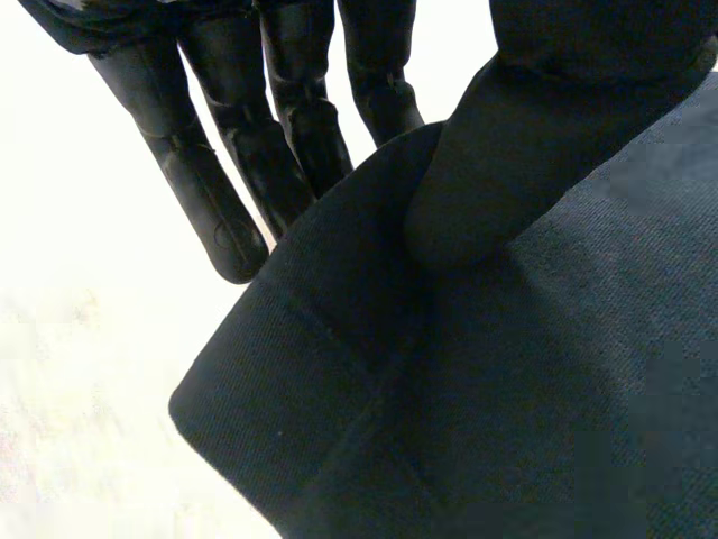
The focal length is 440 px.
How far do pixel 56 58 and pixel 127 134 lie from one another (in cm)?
14.0

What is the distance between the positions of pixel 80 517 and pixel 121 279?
0.322 meters

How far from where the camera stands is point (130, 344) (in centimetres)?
62.6

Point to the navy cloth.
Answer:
(484, 381)

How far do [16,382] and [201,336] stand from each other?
236 millimetres

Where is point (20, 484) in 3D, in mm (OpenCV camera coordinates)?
(-437, 272, 563)

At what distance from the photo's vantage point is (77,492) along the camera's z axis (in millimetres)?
583

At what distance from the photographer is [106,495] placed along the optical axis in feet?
1.948

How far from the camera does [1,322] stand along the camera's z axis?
0.576 m

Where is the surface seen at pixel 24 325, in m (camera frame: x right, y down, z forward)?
(-0.450, 0.069, 0.585)

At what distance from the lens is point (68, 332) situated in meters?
0.602

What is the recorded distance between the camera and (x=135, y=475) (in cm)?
60.8

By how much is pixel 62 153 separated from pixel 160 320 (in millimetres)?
277

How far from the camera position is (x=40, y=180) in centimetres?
61.3

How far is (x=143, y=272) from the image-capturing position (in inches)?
25.34
